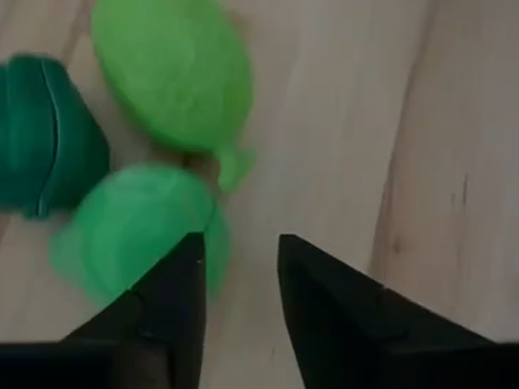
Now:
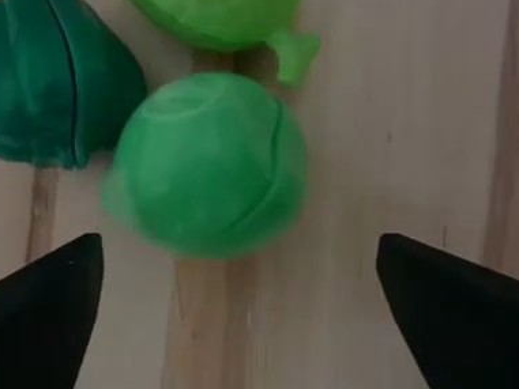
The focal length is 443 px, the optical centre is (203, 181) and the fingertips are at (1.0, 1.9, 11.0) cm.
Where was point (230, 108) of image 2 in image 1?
[177, 200]
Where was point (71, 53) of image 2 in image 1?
[57, 127]
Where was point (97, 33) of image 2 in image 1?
[81, 115]
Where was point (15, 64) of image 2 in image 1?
[8, 126]
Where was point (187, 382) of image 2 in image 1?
out of view
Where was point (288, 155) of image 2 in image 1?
[215, 243]
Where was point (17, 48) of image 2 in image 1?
[11, 112]
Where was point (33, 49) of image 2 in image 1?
[25, 117]
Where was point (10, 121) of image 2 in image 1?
out of view
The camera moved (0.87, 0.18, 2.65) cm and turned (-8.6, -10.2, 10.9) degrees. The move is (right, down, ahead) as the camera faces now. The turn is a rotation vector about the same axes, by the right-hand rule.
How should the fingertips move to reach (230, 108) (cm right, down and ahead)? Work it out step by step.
In image 1: (177, 200)
Lens distortion: small
Without the rotation = (177, 200) rotated by (8.6, 10.2, -10.9) degrees = (254, 131)
Parallax in x = 254 - 230 = 24 px
Pixels from centre = 254 - 203 = 51 px
Depth = (focal length * move right - pixels from centre * move ahead) / parallax = (443 * 0.87 - 51 * 2.65) / 24 = (385.41 - 135.15) / 24 = 250.26 / 24 = 10.4 cm
Right of the camera = (x - centre x) * depth / focal length = (230 - 203) * 10.4 / 443 = 0.6 cm
Down from the camera = (y - centre y) * depth / focal length = (108 - 181) * 10.4 / 443 = -1.7 cm
From the fingertips = (right, down, depth) - fingertips = (0.6, -1.7, 10.4) - (1.0, 1.9, 11.0) = (-0.4, -3.6, -0.6) cm
Would the fingertips close on that exact spot? no
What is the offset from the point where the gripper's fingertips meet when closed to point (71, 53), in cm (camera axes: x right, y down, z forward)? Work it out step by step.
In image 1: (57, 127)
Lens distortion: small
Without the rotation = (57, 127) rotated by (8.6, 10.2, -10.9) degrees = (124, 83)
Parallax in x = 124 - 71 = 53 px
Pixels from centre = 124 - 203 = -79 px
Depth = (focal length * move right - pixels from centre * move ahead) / parallax = (443 * 0.87 - (-79) * 2.65) / 53 = (385.41 - (-209.35)) / 53 = 594.76 / 53 = 11.2 cm
Right of the camera = (x - centre x) * depth / focal length = (71 - 203) * 11.2 / 443 = -3.3 cm
Down from the camera = (y - centre y) * depth / focal length = (53 - 181) * 11.2 / 443 = -3.2 cm
From the fingertips = (right, down, depth) - fingertips = (-3.3, -3.2, 11.2) - (1.0, 1.9, 11.0) = (-4.3, -5.1, 0.2) cm
Would the fingertips close on that exact spot? no
